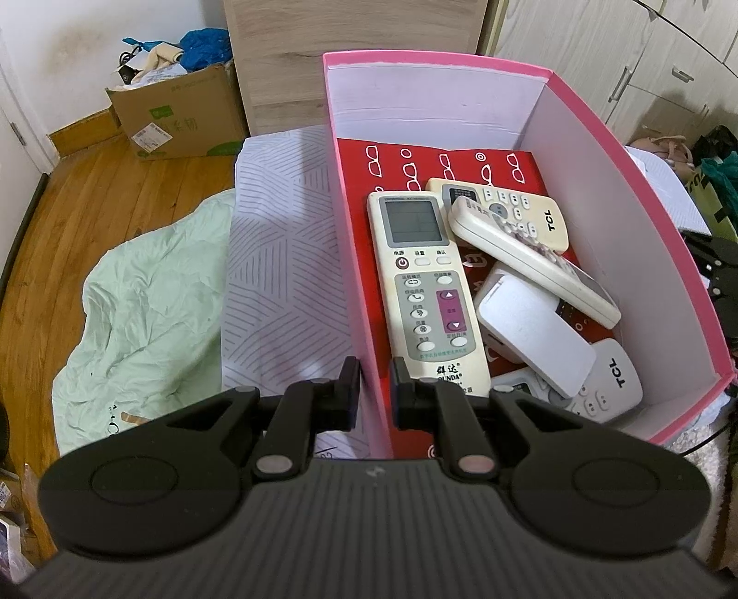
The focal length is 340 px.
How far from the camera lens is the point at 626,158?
0.624 ft

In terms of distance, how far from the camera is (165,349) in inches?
20.77

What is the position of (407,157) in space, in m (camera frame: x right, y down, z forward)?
(0.030, -0.110, 0.285)

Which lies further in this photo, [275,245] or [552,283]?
[275,245]

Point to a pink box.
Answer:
(355, 258)

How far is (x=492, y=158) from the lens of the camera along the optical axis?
301 mm

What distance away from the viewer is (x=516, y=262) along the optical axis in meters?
0.21

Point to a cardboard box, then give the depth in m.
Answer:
(180, 115), 0.648 m

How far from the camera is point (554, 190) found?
11.25 inches

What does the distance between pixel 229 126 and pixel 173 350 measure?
0.51 metres

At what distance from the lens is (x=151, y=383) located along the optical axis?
0.49m

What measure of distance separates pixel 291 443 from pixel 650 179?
528 millimetres

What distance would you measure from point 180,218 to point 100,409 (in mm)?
460

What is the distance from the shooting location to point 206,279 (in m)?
0.60

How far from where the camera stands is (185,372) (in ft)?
1.70

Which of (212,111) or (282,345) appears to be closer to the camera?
(282,345)

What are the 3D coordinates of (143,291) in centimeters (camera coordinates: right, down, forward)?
(-45.2, 1.4, 57.1)

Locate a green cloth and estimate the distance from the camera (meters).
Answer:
(152,304), 0.569 meters

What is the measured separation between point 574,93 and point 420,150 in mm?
152

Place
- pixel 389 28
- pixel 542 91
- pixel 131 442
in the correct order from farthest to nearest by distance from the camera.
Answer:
pixel 389 28
pixel 542 91
pixel 131 442
